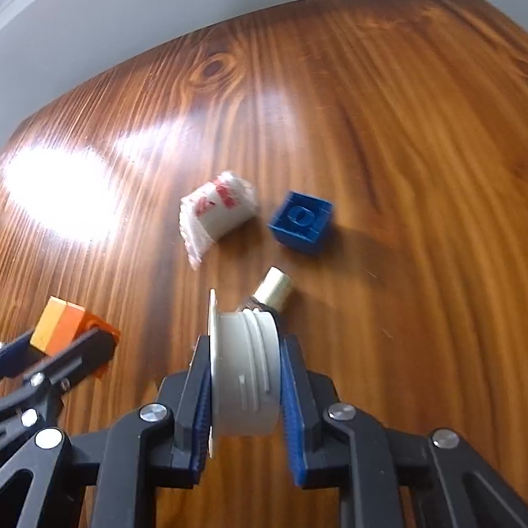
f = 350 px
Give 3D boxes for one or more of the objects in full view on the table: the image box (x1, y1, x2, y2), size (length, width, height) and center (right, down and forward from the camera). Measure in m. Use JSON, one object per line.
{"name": "blue toy brick", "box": [269, 191, 333, 254], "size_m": [0.035, 0.035, 0.023], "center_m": [0.028, -0.024, 0.231]}
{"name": "white wrapped candy", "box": [179, 171, 258, 269], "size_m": [0.064, 0.033, 0.038], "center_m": [-0.033, -0.031, 0.248]}

